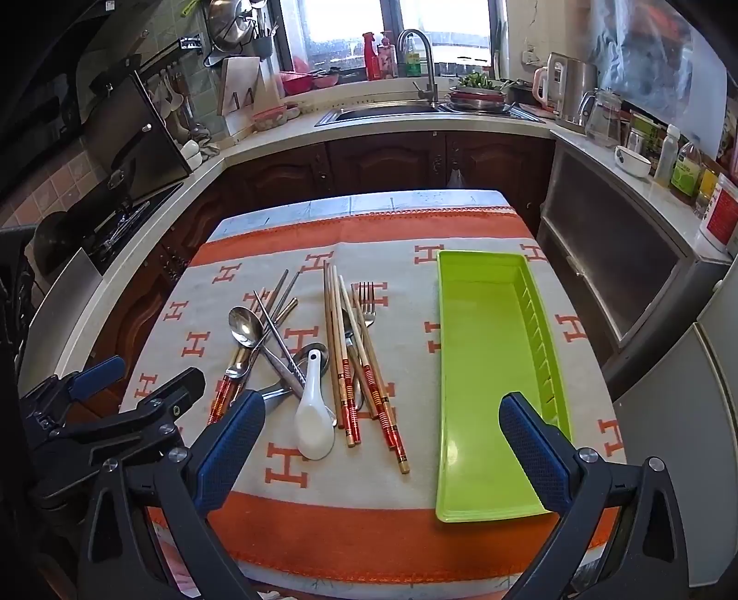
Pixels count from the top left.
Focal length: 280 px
> What depth does the camera see the spot at pixel (476, 220) at? Answer in a sentence.
The distance between the camera and the spot at pixel (476, 220) comes out to 0.475 m.
> which is deeper the spot at pixel (508, 141) or the spot at pixel (587, 479)
Answer in a sentence.
Between the spot at pixel (508, 141) and the spot at pixel (587, 479), the object deeper in the scene is the spot at pixel (508, 141).
> Work out how far the spot at pixel (490, 195) is from the camera's viewpoint. Answer in a sentence.
Along the camera's viewing axis, the spot at pixel (490, 195) is 0.546 m out.
> What is the distance between the camera and the spot at pixel (464, 119)? Answer in a sentence.
In camera coordinates, the spot at pixel (464, 119) has a depth of 0.677 m.
> how far is the spot at pixel (490, 195) from the spot at pixel (476, 220) in real life
Answer in a sentence.
The real-world distance between the spot at pixel (476, 220) and the spot at pixel (490, 195) is approximately 0.131 m.
> If I'm looking through this camera, how far away is the spot at pixel (323, 150)? Answer in a sentence.
Looking through the camera, the spot at pixel (323, 150) is about 0.752 m away.
> Determine whether the spot at pixel (574, 384) is positioned at a distance of less than 0.48 m from the camera. True or false?
true
